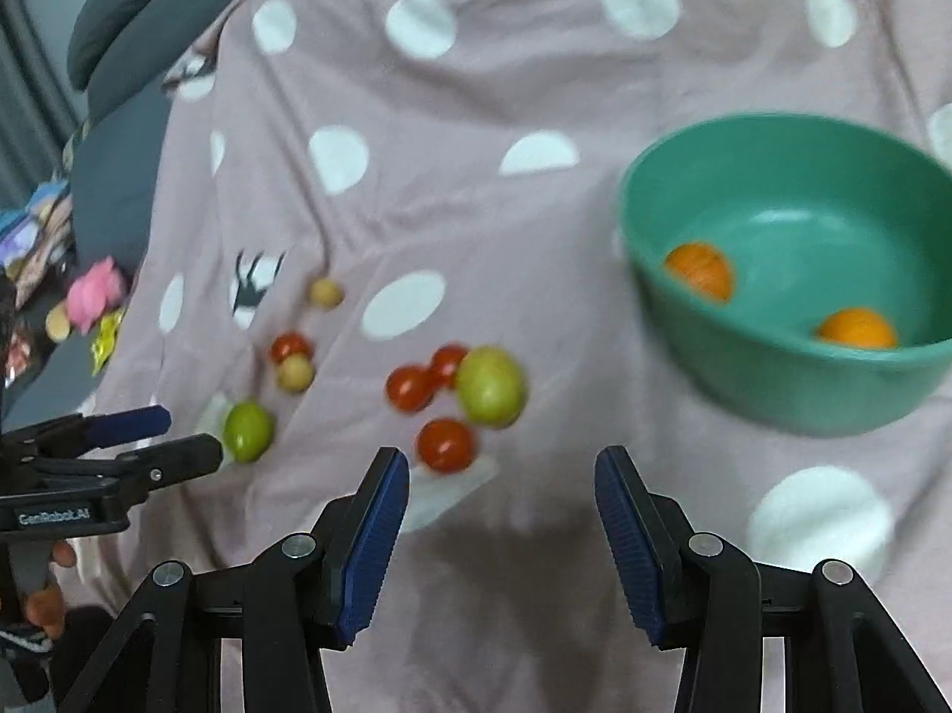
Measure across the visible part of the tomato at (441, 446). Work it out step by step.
Real size ≈ 3.0 cm
Endpoints: (414, 446), (477, 446)
Size in the image = 477 − 414 = 63 px
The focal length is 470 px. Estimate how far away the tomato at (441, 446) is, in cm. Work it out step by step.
Depth = focal length × real size / size in the image = 470 × 3.0 / 63 = 22.4 cm
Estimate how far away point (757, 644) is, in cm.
4.9
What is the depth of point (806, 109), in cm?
31.9
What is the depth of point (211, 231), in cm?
43.2
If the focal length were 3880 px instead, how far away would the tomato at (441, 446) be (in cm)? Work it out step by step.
Depth = focal length × real size / size in the image = 3880 × 3.0 / 63 = 184.8 cm
